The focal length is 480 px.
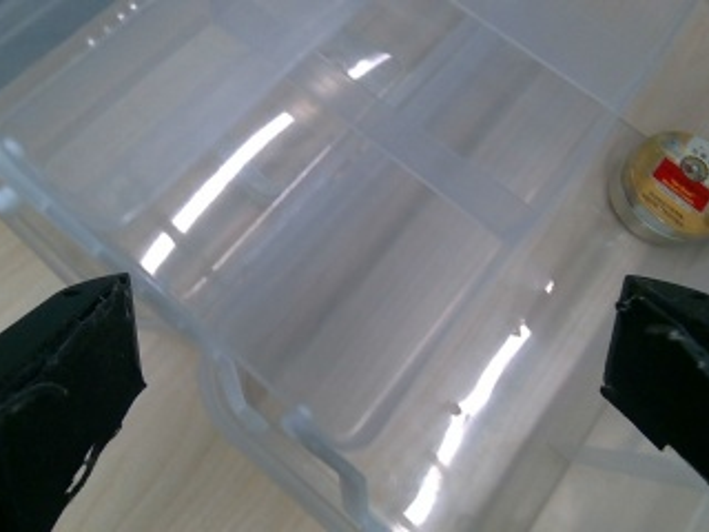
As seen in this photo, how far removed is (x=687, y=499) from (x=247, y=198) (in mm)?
306

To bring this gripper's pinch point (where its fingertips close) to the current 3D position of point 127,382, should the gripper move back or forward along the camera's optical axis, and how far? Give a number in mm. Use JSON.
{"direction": "back", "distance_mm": 31}

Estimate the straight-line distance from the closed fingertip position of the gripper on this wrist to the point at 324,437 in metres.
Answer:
0.172

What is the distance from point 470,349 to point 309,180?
0.143 metres

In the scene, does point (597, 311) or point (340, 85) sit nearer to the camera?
point (597, 311)

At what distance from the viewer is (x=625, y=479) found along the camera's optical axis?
0.275 meters

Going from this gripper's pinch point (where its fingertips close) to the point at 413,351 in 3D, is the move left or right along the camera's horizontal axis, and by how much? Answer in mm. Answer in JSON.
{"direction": "right", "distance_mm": 30}

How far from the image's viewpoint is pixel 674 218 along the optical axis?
29.2 cm

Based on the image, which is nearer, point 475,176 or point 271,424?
point 271,424

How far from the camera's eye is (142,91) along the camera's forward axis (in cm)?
31.0

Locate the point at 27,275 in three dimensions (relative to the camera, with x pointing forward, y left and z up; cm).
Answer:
(26.7, 19.0, -0.6)

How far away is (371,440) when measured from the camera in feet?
0.866

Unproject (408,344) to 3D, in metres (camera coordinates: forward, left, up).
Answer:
(0.282, -0.031, -0.046)

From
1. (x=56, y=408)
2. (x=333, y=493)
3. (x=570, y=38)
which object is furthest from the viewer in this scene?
(x=570, y=38)

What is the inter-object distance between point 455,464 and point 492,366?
0.194ft

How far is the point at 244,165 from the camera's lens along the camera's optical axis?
0.303m

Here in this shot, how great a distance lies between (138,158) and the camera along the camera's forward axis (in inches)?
11.65

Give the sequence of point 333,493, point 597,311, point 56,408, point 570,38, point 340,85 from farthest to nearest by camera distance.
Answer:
point 570,38 > point 340,85 > point 597,311 > point 333,493 > point 56,408

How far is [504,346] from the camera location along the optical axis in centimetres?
28.9

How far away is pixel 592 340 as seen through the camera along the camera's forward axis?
297 millimetres

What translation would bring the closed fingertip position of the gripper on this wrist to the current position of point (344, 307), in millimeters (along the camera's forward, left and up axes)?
(170, 10, -17)

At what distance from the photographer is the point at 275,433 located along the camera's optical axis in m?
0.259

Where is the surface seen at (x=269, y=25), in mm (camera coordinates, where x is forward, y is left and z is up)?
(338, 61, 171)

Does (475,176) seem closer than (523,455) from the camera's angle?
No

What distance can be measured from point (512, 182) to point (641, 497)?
0.197 meters

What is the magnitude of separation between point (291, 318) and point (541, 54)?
26.7 centimetres

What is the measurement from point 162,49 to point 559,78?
0.282m
